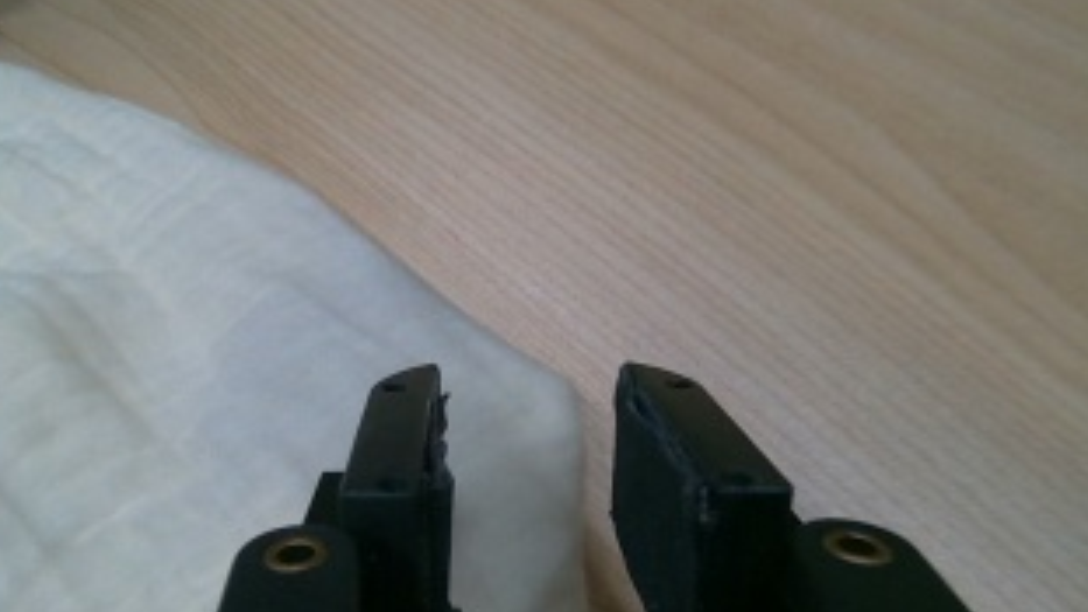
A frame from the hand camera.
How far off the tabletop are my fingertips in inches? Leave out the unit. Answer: 1.0
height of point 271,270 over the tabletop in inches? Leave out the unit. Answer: 0.0
